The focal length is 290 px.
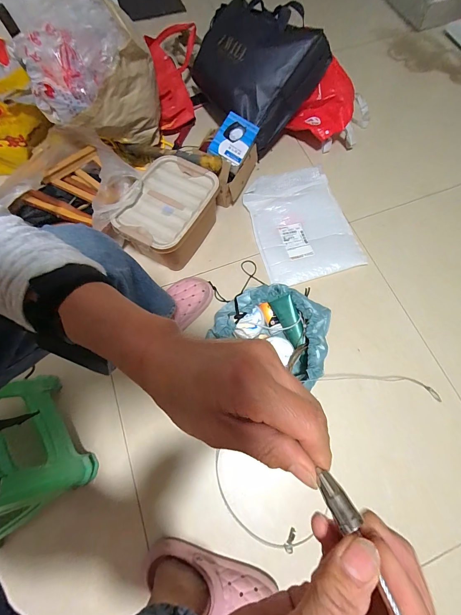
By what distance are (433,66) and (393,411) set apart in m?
1.337

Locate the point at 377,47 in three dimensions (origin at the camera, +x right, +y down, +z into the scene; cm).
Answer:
(61.5, -108.6, 111.9)

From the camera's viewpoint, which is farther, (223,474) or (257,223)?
(257,223)

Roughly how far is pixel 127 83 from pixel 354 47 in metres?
1.021

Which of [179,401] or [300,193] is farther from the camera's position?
[300,193]

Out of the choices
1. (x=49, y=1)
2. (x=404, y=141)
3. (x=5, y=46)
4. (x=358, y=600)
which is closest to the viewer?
(x=358, y=600)

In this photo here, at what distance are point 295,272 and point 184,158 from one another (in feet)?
1.461

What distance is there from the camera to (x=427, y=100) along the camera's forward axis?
1.044 meters

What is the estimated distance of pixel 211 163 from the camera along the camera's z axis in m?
0.746

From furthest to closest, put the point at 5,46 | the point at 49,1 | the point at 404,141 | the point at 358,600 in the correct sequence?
the point at 404,141 → the point at 5,46 → the point at 49,1 → the point at 358,600

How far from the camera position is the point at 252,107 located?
82.8cm

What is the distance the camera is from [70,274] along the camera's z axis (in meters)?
0.234

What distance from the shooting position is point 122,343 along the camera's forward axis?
7.80 inches

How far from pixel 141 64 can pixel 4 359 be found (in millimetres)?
792

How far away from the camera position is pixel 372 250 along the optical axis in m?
0.893

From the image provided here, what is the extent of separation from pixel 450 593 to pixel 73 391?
0.988m

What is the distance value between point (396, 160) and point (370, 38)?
651 millimetres

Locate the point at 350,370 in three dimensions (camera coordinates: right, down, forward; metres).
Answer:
(0.313, 0.161, 0.751)

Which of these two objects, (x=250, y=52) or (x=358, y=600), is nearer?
(x=358, y=600)

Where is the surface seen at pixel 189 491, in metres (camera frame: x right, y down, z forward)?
(-0.088, 0.406, 0.673)

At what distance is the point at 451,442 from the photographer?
694 mm

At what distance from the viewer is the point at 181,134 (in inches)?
39.00

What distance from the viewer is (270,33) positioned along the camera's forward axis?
791 millimetres
